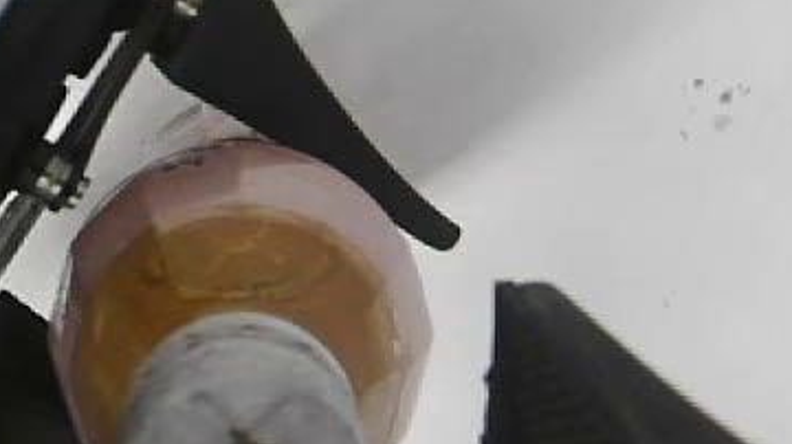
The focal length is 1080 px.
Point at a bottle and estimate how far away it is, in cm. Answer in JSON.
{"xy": [240, 326], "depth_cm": 12.8}
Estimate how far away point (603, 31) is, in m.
0.326
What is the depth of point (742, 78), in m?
0.327
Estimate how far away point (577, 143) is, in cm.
33.1
